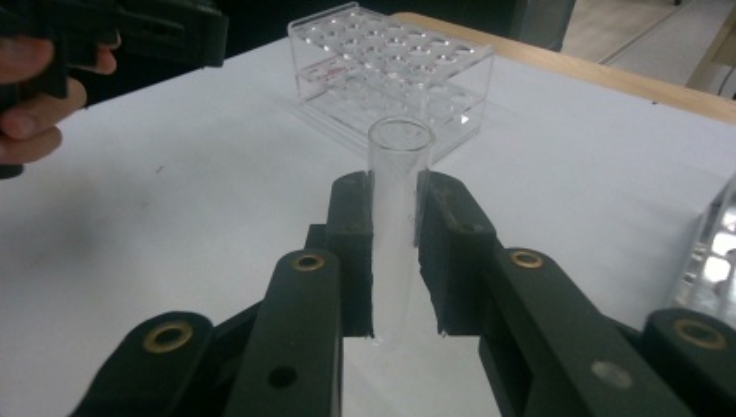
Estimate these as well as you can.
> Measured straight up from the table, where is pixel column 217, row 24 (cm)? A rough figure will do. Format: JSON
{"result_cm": 13}
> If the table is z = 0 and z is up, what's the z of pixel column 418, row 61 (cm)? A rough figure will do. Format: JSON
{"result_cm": 7}
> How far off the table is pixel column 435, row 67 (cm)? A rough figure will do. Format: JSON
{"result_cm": 7}
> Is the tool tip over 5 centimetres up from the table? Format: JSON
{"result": true}
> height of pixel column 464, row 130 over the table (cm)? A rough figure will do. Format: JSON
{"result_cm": 0}
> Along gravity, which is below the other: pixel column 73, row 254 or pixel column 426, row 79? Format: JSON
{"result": "pixel column 73, row 254"}
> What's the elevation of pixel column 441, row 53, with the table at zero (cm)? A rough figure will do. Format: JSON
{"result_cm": 7}
